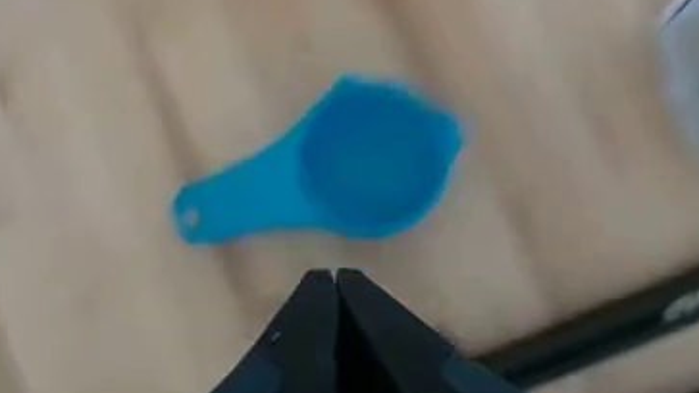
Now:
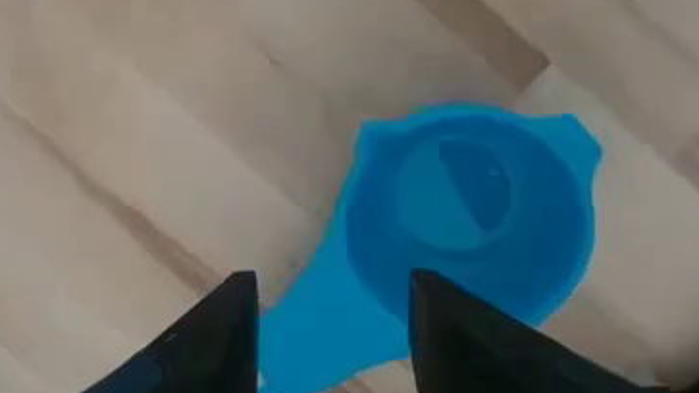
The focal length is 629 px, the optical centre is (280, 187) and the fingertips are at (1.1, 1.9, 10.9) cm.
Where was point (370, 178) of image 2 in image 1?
[332, 106]
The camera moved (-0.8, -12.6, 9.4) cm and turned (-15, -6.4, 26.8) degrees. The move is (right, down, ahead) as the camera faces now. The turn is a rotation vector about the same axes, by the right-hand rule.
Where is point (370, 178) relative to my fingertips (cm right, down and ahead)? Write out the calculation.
Match in image 1: (332, 106)
Lens distortion: small
With the camera's turn undone = (332, 106) rotated by (15, 6.4, -26.8) degrees = (322, -101)
Parallax in y = -101 - 178 = -279 px
Pixels from centre = -101 - 187 = -288 px
Depth = (focal length * move down - pixels from centre * move ahead) / parallax = (629 * (-12.6) - (-288) * 9.4) / (-279) = (-7925.4 - (-2707.2)) / (-279) = -5218.2 / (-279) = 18.7 cm
Right of the camera = (x - centre x) * depth / focal length = (370 - 280) * 18.7 / 629 = 2.7 cm
Down from the camera = (y - centre y) * depth / focal length = (178 - 187) * 18.7 / 629 = -0.3 cm
Offset = (right, down, depth) - fingertips = (2.7, -0.3, 18.7) - (1.1, 1.9, 10.9) = (1.6, -2.2, 7.8) cm
Between the fingers? no
